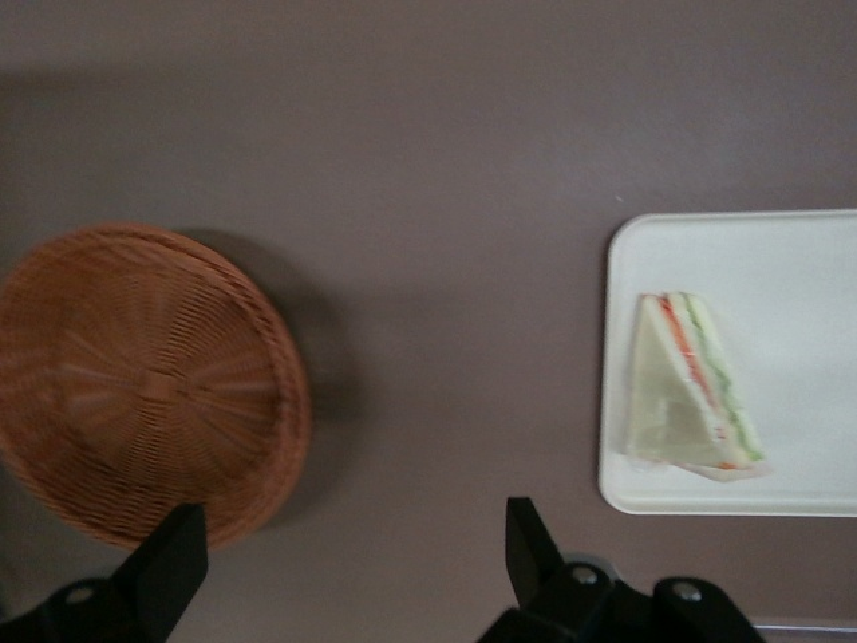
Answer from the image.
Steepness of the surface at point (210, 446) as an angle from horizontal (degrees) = 1 deg
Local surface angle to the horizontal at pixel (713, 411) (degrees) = 12 deg
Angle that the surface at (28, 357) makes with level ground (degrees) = 48 deg
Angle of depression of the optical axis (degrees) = 79 deg
